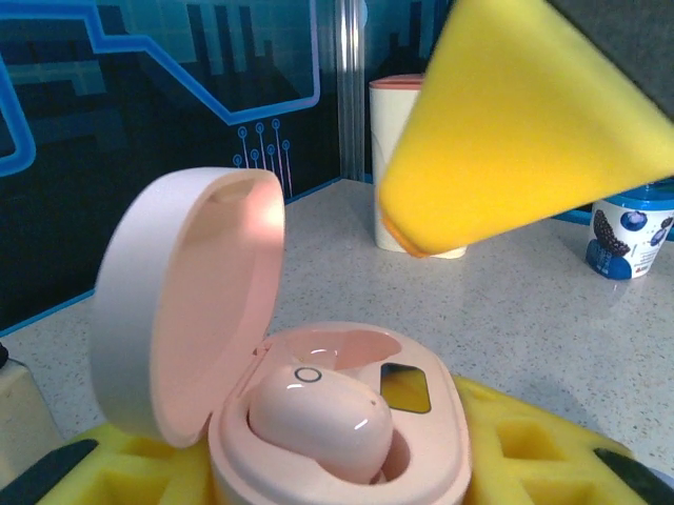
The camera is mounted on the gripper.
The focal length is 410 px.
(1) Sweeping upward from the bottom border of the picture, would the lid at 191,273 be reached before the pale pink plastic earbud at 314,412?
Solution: no
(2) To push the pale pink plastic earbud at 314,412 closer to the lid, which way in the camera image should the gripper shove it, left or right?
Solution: left
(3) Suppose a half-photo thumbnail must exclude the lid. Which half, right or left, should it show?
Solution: right
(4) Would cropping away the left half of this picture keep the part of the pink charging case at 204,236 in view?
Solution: no
